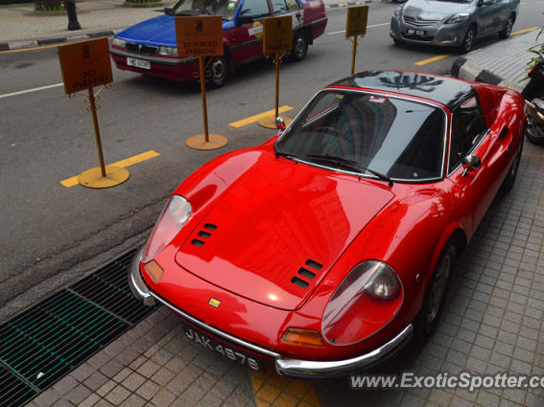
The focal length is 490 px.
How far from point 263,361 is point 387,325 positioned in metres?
0.69

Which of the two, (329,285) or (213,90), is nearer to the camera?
(329,285)

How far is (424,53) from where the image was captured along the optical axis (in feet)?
40.5

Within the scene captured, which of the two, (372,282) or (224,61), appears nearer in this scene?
(372,282)

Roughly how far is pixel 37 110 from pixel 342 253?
21.1ft

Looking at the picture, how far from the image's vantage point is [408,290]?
270 cm

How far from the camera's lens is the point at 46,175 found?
551 cm

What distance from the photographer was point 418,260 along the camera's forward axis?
9.28ft

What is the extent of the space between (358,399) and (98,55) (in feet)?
13.8

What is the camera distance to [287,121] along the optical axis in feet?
24.3

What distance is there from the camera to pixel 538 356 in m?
3.16

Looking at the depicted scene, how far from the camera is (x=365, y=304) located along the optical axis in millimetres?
2624

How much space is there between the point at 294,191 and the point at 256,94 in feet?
18.8

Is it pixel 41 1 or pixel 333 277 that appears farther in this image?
pixel 41 1

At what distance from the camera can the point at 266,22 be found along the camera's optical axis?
6469 millimetres

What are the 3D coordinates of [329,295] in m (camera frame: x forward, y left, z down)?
(2.62, -0.31, 0.50)

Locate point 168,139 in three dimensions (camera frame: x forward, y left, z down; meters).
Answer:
(6.65, 1.42, -0.88)

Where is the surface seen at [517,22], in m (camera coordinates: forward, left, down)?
(17.99, -9.13, -6.74)

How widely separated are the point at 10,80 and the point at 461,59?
891 cm

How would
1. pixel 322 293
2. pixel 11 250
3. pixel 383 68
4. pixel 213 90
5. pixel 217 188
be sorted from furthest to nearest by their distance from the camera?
pixel 383 68
pixel 213 90
pixel 11 250
pixel 217 188
pixel 322 293

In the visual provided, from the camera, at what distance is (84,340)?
3.28 meters

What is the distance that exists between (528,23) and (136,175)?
17.6m

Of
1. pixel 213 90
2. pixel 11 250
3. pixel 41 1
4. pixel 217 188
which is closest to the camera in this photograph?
pixel 217 188
